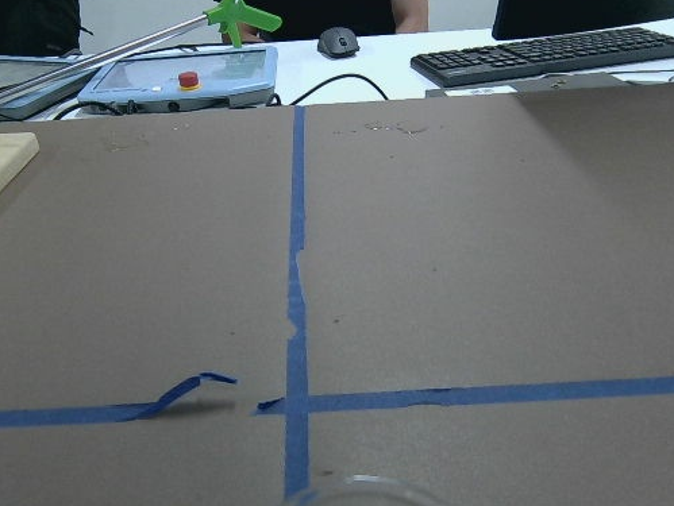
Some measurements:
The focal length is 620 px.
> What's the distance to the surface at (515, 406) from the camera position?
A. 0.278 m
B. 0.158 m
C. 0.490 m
A
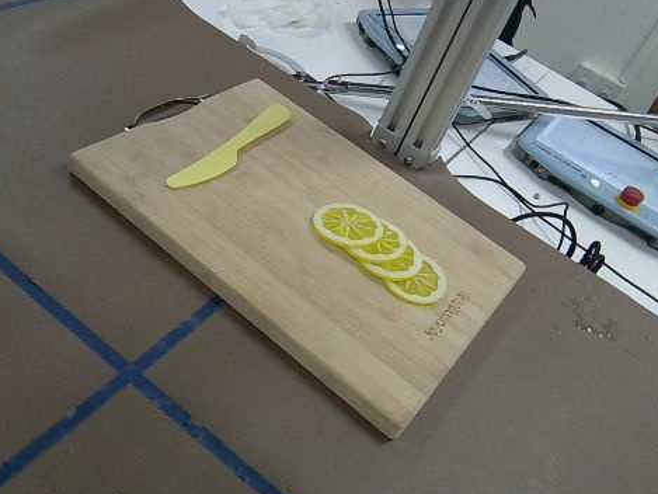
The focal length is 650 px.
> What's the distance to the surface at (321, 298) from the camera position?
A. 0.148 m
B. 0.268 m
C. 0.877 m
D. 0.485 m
D
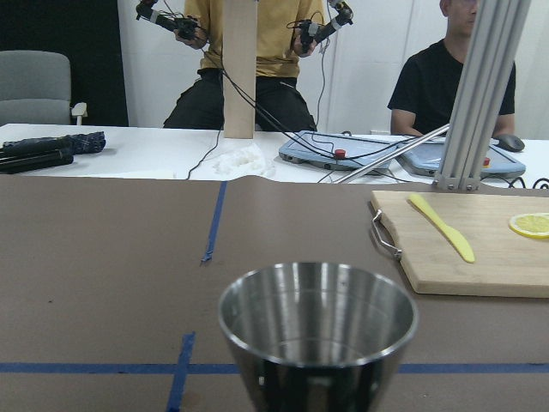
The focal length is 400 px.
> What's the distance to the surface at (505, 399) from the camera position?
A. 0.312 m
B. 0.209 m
A
